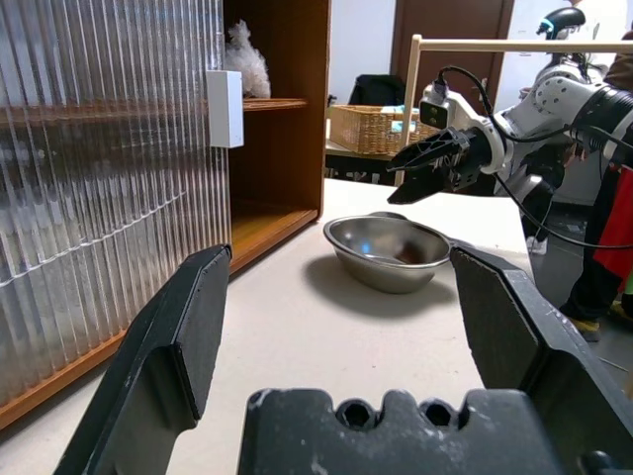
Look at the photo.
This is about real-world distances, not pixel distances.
the point at (195, 171) / the point at (534, 128) distance ... 38 cm
Euclidean distance the point at (84, 146) to the point at (563, 318) ... 26 cm
the point at (167, 385)–the point at (271, 291) distance ... 31 cm
distance from camera to the point at (216, 213) ... 36 cm
camera proximity the point at (271, 291) vs the point at (563, 318) ... the point at (563, 318)
depth to the point at (84, 146) ... 23 cm
